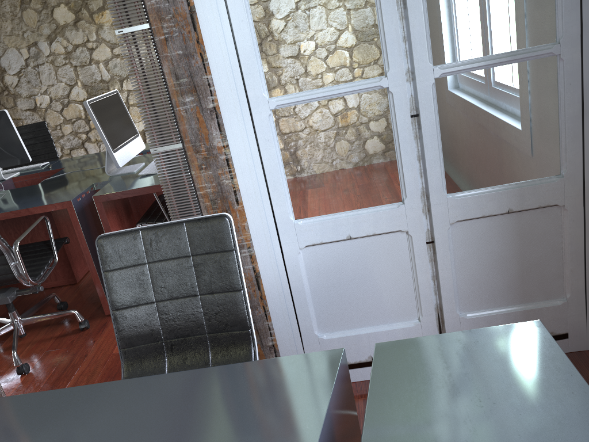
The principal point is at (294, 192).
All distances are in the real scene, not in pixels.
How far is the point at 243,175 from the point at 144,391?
81 cm

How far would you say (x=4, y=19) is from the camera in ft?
14.8

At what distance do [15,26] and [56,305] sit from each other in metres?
2.70

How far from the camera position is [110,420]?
1.14 metres

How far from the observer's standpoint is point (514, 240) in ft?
6.09

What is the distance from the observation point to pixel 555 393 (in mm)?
963

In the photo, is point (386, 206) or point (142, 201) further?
point (142, 201)

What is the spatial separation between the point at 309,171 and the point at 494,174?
25.3 inches

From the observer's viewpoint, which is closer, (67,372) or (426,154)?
(426,154)

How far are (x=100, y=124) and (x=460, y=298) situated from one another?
7.05 ft

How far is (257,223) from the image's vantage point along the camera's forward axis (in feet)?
6.08

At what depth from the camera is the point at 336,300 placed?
1.97m

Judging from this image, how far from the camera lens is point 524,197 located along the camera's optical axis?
5.86 ft

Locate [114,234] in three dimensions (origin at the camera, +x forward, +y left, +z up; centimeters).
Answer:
(155, 55, -13)

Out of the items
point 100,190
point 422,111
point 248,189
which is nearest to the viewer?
point 422,111

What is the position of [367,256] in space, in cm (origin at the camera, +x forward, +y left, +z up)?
(190, -27, -24)

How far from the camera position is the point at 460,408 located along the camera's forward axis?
0.98 metres

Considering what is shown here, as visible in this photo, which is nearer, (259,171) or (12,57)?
(259,171)

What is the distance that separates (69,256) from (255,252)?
7.00 feet

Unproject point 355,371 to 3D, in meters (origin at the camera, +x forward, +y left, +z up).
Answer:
(2.05, -0.25, -0.72)

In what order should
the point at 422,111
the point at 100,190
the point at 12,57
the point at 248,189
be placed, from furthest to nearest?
1. the point at 12,57
2. the point at 100,190
3. the point at 248,189
4. the point at 422,111

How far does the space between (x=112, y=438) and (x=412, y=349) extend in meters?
0.68

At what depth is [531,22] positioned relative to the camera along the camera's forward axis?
63.4 inches
